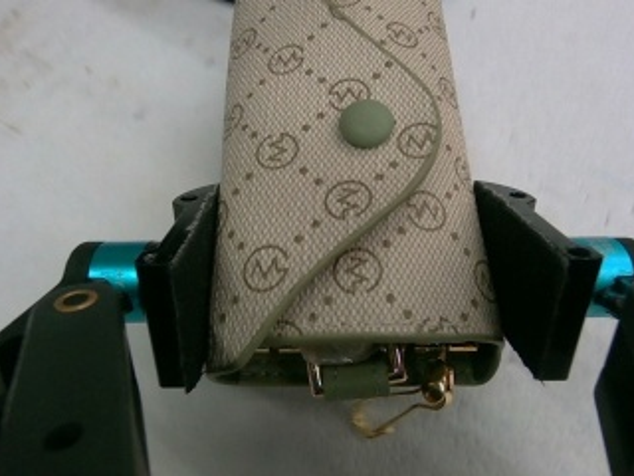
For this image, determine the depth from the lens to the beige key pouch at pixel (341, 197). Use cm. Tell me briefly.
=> Depth: 8.7 cm.
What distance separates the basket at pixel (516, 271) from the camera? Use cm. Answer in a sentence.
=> I can't see the basket here.
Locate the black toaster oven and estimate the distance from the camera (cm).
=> I can't spot any black toaster oven.
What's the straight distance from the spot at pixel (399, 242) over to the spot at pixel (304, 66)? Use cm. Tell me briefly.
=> ~4.7 cm
